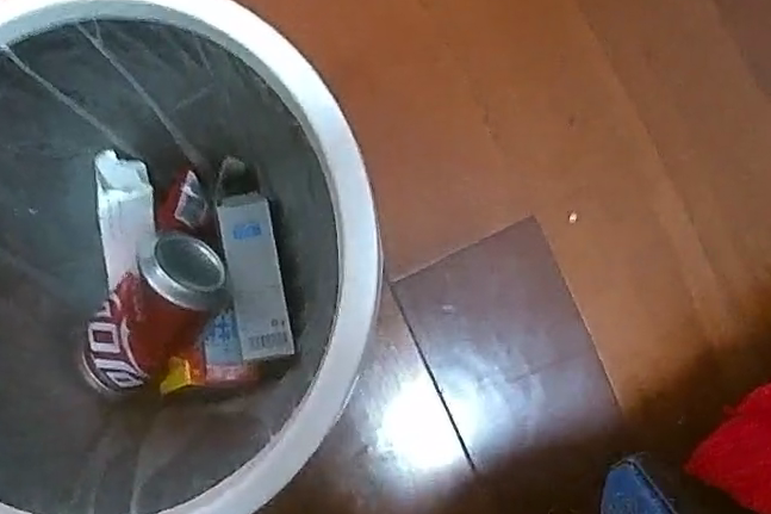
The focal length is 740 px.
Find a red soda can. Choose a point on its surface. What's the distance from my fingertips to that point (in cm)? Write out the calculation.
Where the fingertips would meet: at (299, 453), depth ≈ 12.9 cm
Red soda can: at (165, 302), depth ≈ 42.7 cm
Forward = object depth - fingertip depth = 42.7 - 12.9 = 29.8 cm
Right of the fingertips ≈ -7.6 cm
Down from the fingertips ≈ -0.6 cm
Total distance = sqrt(forward^2 + right^2 + down^2) = sqrt(29.8^2 + (-7.6)^2 + (-0.6)^2) = 30.8 cm
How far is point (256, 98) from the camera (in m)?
0.320
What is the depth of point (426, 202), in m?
0.534
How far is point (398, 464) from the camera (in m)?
0.514
